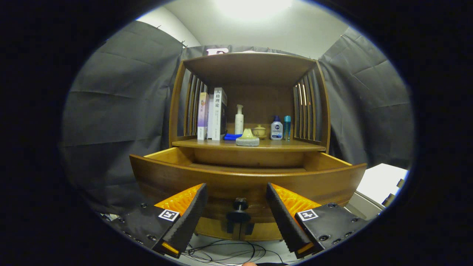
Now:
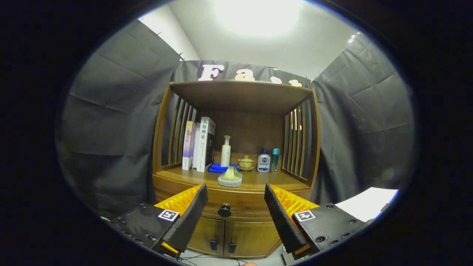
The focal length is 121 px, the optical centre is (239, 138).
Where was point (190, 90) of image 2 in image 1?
[201, 65]
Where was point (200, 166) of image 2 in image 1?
[216, 134]
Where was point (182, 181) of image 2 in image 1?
[198, 146]
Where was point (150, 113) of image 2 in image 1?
[159, 96]
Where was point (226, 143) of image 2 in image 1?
[239, 112]
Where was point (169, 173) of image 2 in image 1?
[185, 142]
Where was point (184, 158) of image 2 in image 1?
[200, 127]
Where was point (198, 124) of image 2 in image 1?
[211, 95]
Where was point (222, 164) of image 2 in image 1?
[236, 133]
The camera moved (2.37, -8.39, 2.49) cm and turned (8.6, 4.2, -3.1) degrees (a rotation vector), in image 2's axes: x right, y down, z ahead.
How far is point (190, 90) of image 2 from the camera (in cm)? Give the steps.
In image 1: (201, 65)
Lens distortion: too large to triangulate
Estimated depth: about 42.9 cm
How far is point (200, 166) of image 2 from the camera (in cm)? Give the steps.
In image 1: (216, 134)
Lens distortion: too large to triangulate
Estimated depth: about 47.5 cm
